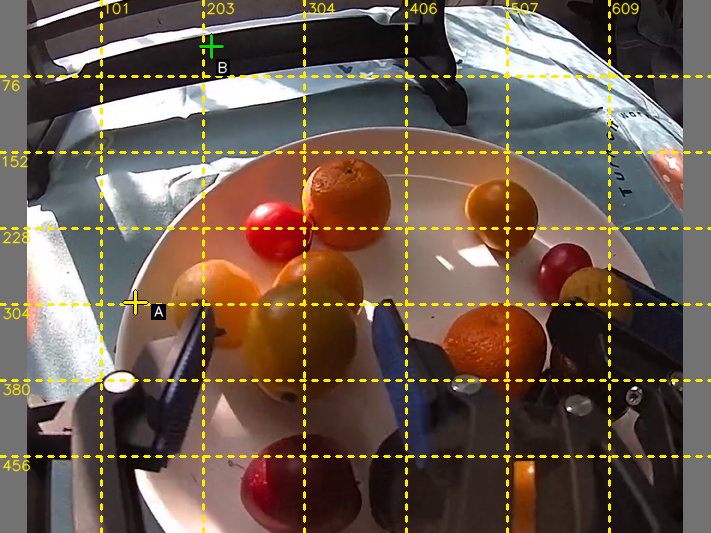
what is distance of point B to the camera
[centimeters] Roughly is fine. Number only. 26
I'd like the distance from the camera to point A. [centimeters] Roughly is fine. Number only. 15
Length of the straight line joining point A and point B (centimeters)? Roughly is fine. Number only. 22
